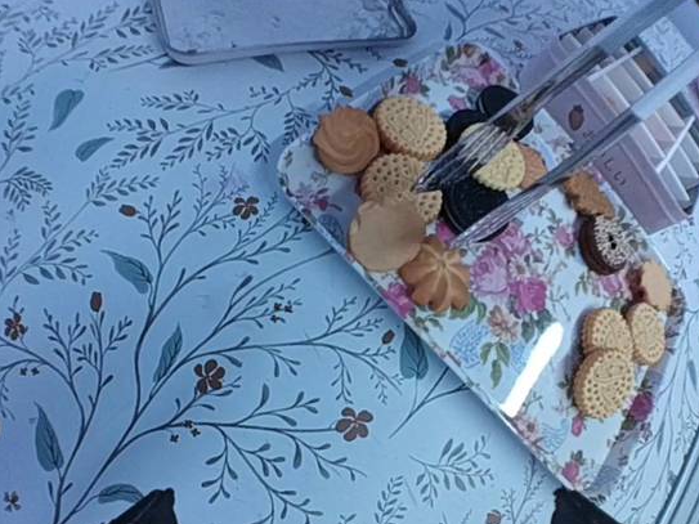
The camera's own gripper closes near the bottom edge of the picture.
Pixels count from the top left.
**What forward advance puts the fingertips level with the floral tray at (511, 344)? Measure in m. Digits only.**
0.155

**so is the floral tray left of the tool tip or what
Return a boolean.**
false

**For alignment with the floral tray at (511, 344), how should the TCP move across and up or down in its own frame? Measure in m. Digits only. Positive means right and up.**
0.088, -0.046

